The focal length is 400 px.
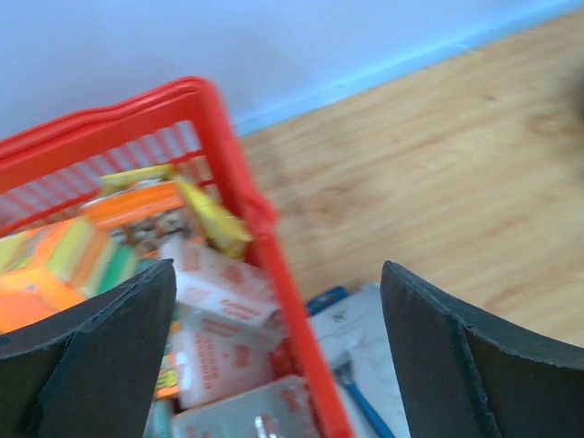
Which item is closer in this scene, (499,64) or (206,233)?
(206,233)

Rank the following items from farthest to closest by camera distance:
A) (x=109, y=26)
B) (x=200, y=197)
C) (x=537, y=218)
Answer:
(x=537, y=218) → (x=109, y=26) → (x=200, y=197)

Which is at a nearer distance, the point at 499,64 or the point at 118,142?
the point at 118,142

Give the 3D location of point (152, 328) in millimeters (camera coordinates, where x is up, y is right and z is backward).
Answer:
(-34, -43, -119)

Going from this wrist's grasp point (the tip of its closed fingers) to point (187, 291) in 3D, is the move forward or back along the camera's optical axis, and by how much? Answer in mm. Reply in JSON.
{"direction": "forward", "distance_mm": 197}

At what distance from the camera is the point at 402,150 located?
0.547 m

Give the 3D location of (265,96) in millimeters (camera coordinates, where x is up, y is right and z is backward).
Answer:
(179, -38, -577)

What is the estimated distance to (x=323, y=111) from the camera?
58.4cm

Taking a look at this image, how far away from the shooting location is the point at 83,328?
8.0cm

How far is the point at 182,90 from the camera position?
0.318 metres

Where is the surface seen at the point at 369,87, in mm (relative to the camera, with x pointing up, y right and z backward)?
(198, 115, -595)

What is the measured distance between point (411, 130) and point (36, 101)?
18.67 inches

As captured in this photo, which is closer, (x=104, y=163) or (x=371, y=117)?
(x=104, y=163)

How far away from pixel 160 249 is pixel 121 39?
0.231 m

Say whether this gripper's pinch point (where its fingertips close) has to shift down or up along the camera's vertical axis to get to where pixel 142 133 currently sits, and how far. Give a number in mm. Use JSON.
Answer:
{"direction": "up", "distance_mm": 93}

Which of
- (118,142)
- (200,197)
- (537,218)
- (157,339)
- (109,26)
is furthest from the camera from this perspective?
(537,218)

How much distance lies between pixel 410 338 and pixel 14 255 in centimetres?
35.6

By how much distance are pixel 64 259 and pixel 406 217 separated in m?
0.388

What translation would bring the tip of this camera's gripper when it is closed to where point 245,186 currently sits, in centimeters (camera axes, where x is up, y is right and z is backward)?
(4.2, -2.7, -13.0)

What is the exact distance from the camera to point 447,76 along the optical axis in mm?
584

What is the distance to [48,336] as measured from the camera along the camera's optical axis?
0.244 feet

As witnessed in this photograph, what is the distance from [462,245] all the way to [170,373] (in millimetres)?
365

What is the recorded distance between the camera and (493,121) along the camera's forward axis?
1.800ft

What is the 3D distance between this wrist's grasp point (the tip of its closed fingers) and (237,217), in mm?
237

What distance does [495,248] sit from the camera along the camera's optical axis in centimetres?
48.4

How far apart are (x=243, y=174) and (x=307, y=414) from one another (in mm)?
198

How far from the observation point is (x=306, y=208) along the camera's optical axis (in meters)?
0.530
